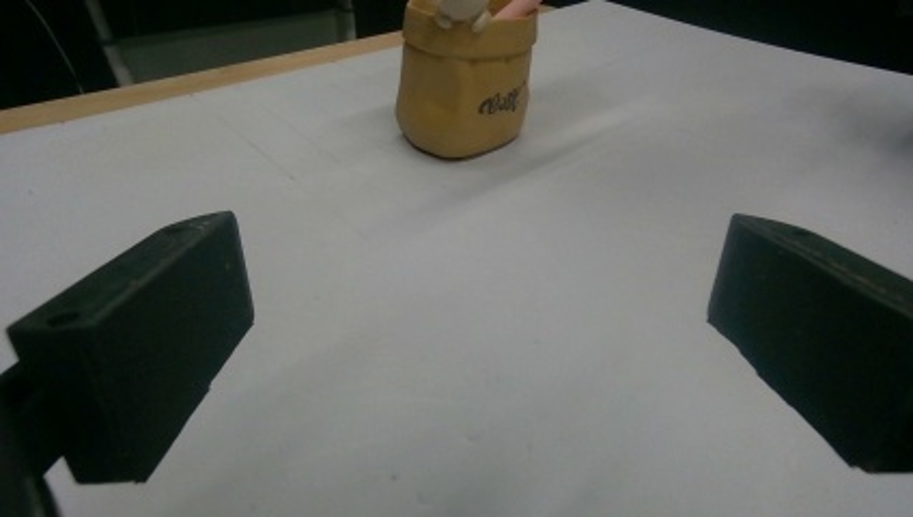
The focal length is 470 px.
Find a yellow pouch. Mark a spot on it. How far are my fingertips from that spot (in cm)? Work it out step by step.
Where the fingertips would meet: pixel (478, 239), depth ≈ 10.8 cm
Yellow pouch: pixel (464, 76), depth ≈ 25.2 cm
Forward = object depth - fingertip depth = 25.2 - 10.8 = 14.4 cm
Right of the fingertips ≈ -0.1 cm
Down from the fingertips ≈ -9.4 cm
Distance = sqrt(forward^2 + right^2 + down^2) = sqrt(14.4^2 + (-0.1)^2 + (-9.4)^2) = 17.2 cm
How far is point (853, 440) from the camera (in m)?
0.065
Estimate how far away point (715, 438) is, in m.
0.153
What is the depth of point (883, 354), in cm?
6.1
